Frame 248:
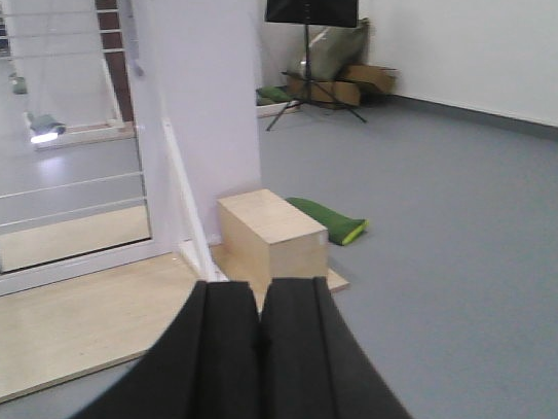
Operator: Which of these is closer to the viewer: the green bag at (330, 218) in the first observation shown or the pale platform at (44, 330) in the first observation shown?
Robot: pale platform
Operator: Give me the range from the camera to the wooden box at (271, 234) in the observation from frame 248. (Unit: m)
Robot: 1.78
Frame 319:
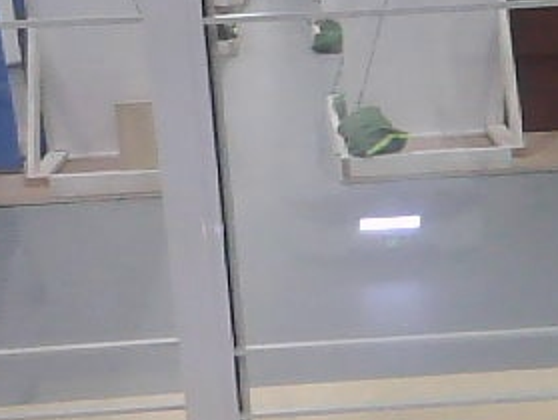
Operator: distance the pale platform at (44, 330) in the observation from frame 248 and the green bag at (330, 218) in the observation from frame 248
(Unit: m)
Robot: 1.23
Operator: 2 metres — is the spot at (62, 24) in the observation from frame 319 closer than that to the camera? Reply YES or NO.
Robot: YES.
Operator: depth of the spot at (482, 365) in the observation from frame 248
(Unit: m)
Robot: 1.48
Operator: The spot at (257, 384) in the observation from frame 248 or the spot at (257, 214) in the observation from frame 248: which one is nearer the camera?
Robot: spot at (257, 384) in the observation from frame 248
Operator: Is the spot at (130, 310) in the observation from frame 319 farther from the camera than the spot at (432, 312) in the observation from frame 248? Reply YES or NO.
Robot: NO.
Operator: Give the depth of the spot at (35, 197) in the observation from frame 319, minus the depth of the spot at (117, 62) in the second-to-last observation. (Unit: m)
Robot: -0.40
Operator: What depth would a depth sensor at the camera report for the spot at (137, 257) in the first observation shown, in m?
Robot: 2.05
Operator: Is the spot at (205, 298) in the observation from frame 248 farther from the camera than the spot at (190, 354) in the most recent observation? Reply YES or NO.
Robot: NO.
